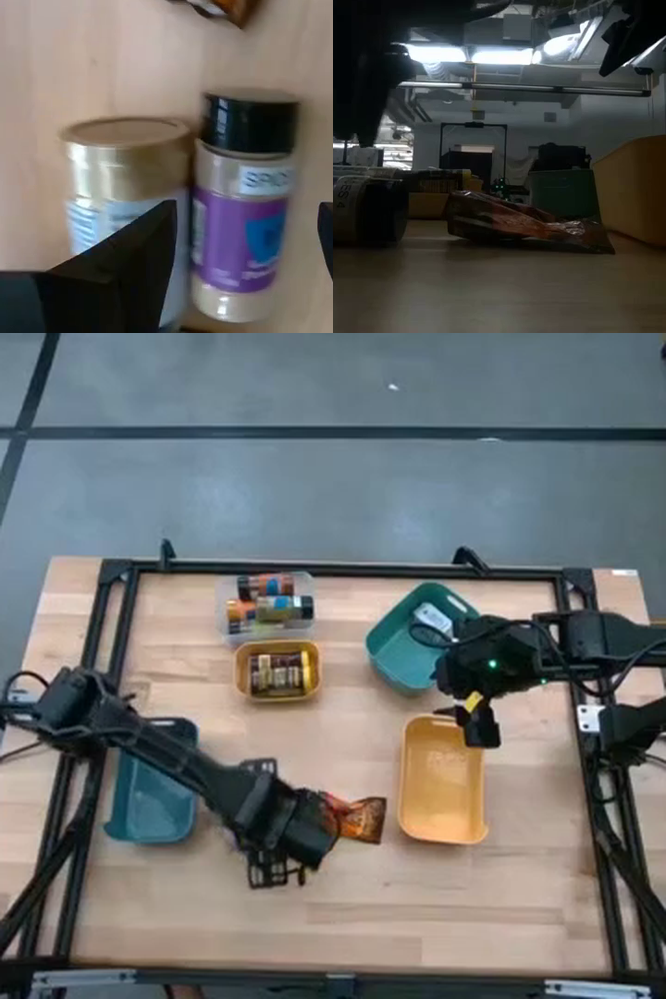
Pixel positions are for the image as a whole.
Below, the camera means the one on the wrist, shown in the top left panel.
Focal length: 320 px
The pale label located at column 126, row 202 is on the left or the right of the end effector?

left

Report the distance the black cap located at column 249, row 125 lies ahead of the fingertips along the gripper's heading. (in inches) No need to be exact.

1 in

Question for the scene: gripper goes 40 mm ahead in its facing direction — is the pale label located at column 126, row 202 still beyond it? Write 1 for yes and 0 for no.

0

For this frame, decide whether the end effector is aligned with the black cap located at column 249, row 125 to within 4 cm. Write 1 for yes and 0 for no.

1

